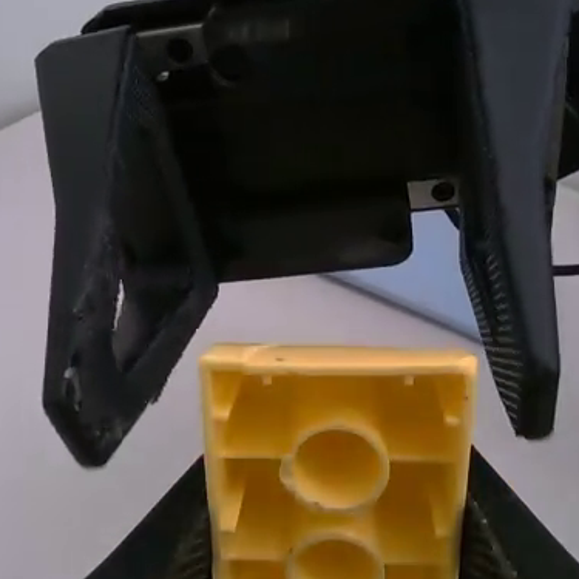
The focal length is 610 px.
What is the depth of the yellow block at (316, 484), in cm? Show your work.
Real size ≈ 3.2 cm
Endpoints: (207, 484), (465, 484)
Size in the image = 465 - 207 = 258 px
Distance = focal length · real size / size in the image = 610 · 3.2 / 258 = 7.6 cm
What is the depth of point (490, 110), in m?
0.093
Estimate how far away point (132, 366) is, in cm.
9.8
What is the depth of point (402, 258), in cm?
15.4
